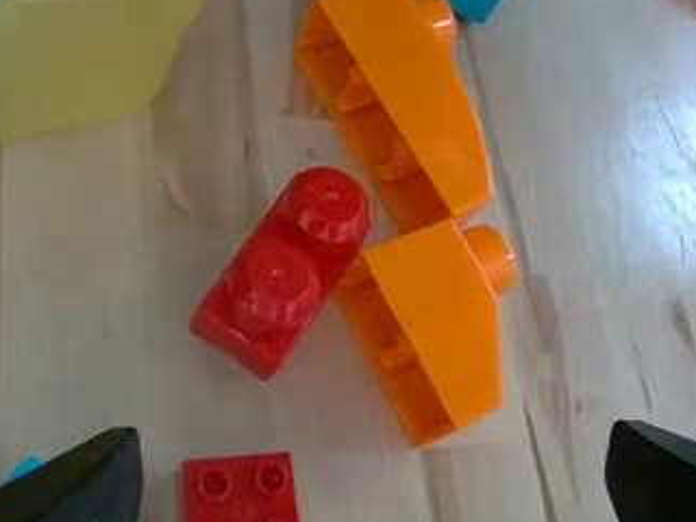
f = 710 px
1. What is the two-direction offset between the gripper axis and the small red square brick?
3.4 cm to the left and 5.6 cm down to line up with the small red square brick.
2. What distance separates the small red square brick from the camera?
Its depth is about 19.7 cm.
